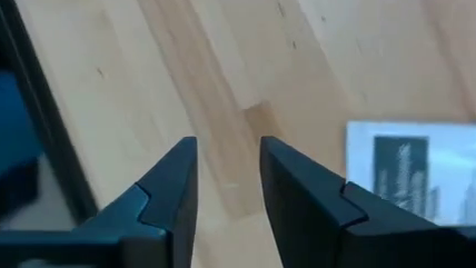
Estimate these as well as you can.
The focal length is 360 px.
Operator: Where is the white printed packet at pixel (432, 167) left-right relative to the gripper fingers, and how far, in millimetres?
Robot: right: 82 mm
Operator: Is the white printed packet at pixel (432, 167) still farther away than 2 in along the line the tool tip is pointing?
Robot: no
